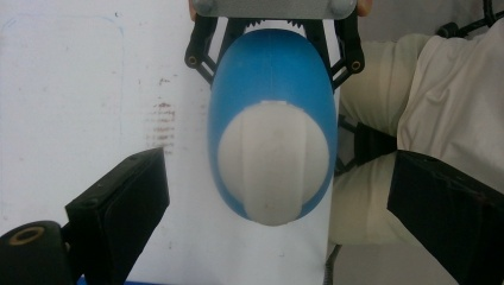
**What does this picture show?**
A view from a gripper's camera shows a rounded blue object with a white end held by another mechanical gripper above a white surface, with a person in light-coloured clothing at the right.

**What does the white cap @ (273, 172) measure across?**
~0.037m

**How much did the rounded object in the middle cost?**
I can't tell its price from the photo.

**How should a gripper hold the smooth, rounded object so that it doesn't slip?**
Firmly, by its opposite sides

